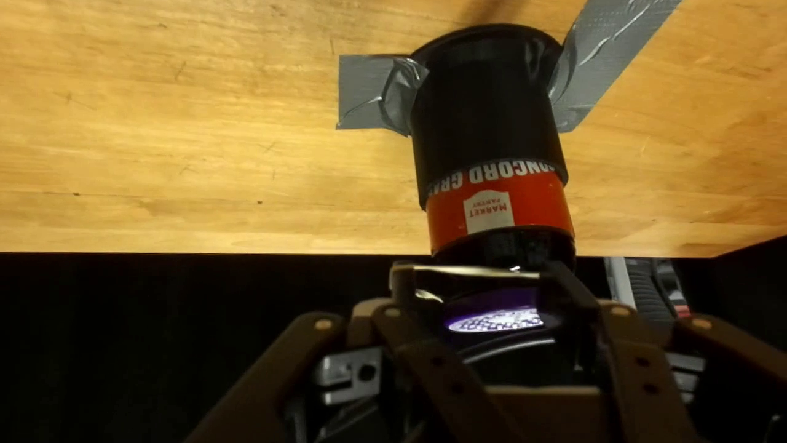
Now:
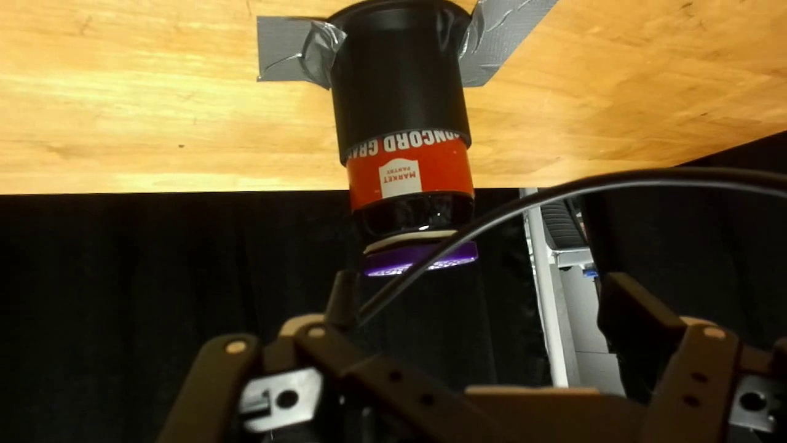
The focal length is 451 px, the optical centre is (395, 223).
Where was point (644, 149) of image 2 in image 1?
[758, 210]
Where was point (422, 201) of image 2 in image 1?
[514, 237]
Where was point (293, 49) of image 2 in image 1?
[373, 92]
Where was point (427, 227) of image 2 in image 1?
[520, 268]
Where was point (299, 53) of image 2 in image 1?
[379, 96]
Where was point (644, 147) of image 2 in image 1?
[758, 207]
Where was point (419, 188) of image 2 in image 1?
[511, 222]
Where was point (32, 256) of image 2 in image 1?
[118, 319]
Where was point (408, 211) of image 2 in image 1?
[499, 247]
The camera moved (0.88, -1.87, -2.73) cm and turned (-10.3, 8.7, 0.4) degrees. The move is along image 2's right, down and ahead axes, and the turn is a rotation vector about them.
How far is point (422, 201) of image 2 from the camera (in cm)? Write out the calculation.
Same point in image 1: (514, 237)
Lens distortion: small
Without the rotation = (514, 237) rotated by (10.3, -8.7, -0.4) degrees = (444, 155)
Disparity in y = 155 - 201 = -46 px
Pixels from centre = 155 - 223 = -68 px
Depth = (focal length · move down - pixels from centre · move ahead) / disparity = (451 · (-1.87) - (-68) · (-2.73)) / (-46) = (-843.37 - 185.64) / (-46) = -1029.01 / (-46) = 22.4 cm
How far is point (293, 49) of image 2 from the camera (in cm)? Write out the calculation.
Same point in image 1: (373, 92)
Lens distortion: small
Without the rotation = (373, 92) rotated by (10.3, -8.7, -0.4) degrees = (298, -5)
Disparity in y = -5 - 49 = -54 px
Pixels from centre = -5 - 223 = -228 px
Depth = (focal length · move down - pixels from centre · move ahead) / disparity = (451 · (-1.87) - (-228) · (-2.73)) / (-54) = (-843.37 - 622.44) / (-54) = -1465.81 / (-54) = 27.1 cm
